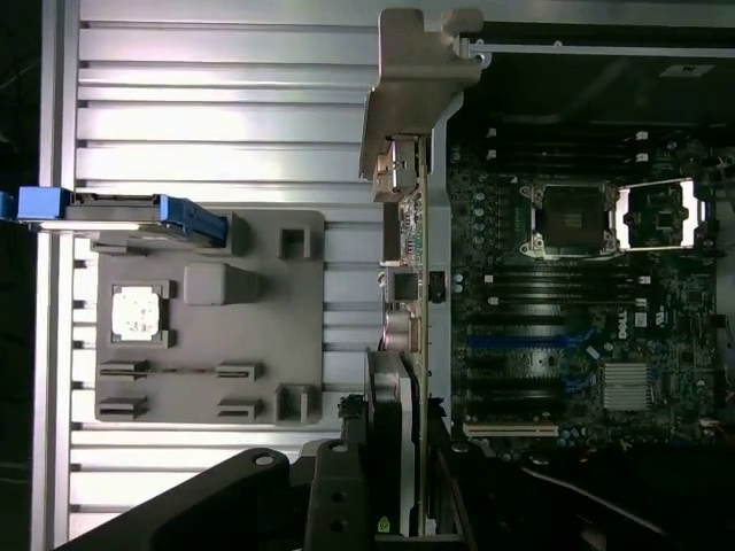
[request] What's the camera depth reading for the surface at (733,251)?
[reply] ~447 millimetres
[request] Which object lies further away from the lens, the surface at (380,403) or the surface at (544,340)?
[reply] the surface at (544,340)
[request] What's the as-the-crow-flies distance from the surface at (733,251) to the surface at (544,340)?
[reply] ~216 millimetres
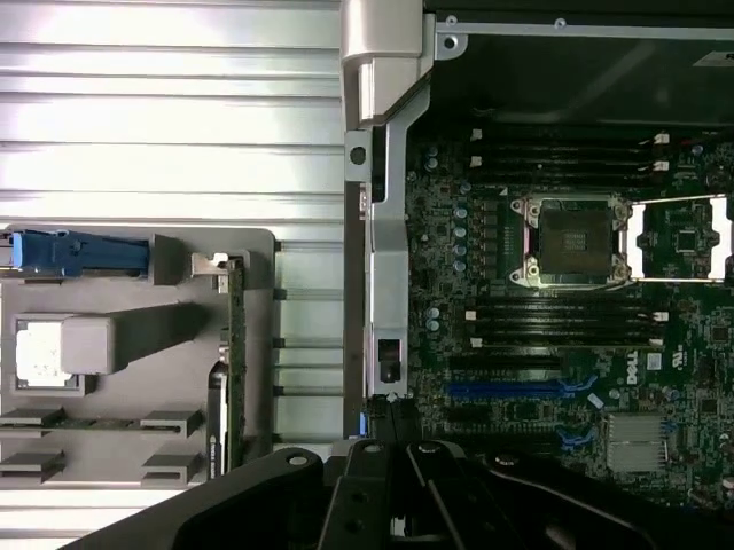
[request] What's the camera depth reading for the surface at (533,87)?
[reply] ~287 millimetres
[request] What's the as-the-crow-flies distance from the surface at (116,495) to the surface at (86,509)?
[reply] ~28 millimetres
